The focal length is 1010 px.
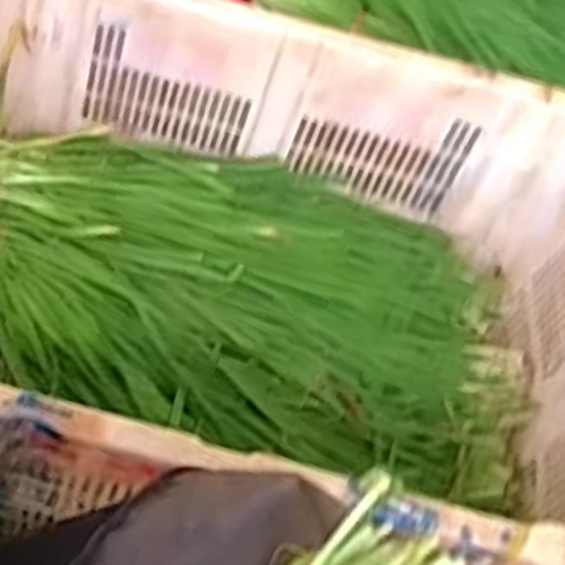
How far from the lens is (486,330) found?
1120mm

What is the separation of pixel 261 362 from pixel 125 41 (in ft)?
1.127

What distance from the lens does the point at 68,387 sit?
0.881 metres

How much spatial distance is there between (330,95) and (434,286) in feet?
0.787

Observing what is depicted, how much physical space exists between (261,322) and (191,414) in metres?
0.121

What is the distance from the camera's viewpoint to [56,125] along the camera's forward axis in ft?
3.470

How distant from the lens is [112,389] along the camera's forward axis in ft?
2.920

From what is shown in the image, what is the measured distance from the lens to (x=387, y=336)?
103.1 cm

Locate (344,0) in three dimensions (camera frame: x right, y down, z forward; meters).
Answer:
(0.077, -0.349, 1.246)

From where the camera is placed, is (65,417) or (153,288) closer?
(65,417)

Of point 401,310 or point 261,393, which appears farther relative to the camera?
point 401,310

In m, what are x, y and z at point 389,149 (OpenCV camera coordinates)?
(0.109, -0.139, 1.060)

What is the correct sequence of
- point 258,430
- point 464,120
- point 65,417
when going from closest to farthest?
point 65,417
point 258,430
point 464,120

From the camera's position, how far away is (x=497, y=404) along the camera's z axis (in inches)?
40.59

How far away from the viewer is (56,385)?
87.9 centimetres

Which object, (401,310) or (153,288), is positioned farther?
(401,310)

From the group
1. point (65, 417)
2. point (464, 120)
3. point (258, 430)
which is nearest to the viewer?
point (65, 417)

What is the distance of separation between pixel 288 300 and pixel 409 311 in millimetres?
139

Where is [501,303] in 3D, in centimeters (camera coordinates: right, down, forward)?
(23.3, 2.1, 113.7)

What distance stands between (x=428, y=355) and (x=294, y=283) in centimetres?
15.2

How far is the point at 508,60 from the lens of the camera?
1.212 m

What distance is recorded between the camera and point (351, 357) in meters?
0.996

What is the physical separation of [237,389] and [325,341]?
112mm
